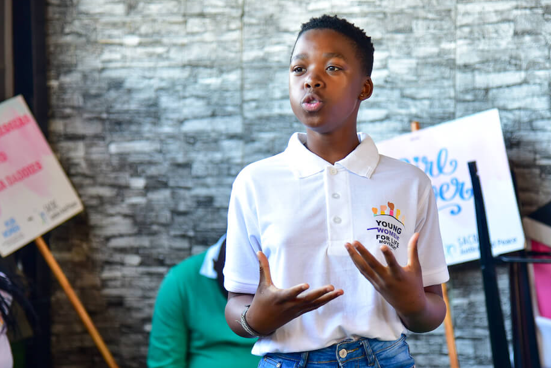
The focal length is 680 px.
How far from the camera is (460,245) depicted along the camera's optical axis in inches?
98.6

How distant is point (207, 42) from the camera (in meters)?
2.80

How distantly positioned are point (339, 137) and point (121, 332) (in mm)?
1951

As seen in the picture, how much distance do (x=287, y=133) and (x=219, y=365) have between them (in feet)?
3.12

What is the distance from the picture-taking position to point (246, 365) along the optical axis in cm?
232

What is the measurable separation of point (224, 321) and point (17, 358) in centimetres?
89

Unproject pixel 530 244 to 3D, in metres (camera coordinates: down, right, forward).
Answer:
(0.22, 0.94, 2.48)

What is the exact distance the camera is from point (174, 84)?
282 cm

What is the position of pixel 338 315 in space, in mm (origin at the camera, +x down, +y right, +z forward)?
(211, 101, 1082)

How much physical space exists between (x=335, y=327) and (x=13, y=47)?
7.43 ft

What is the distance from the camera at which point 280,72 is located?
8.99 ft

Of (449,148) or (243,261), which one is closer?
(243,261)

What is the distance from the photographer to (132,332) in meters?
2.85

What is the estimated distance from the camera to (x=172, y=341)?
92.4 inches

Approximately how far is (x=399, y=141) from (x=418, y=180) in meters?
1.43

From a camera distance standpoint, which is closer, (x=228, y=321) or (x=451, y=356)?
(x=228, y=321)

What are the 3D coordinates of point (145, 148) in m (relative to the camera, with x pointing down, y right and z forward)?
(-0.15, -0.54, 2.85)

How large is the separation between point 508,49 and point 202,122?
4.04 ft

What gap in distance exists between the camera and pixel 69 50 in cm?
290

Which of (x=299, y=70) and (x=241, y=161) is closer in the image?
(x=299, y=70)

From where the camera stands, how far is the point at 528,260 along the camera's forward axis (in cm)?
228
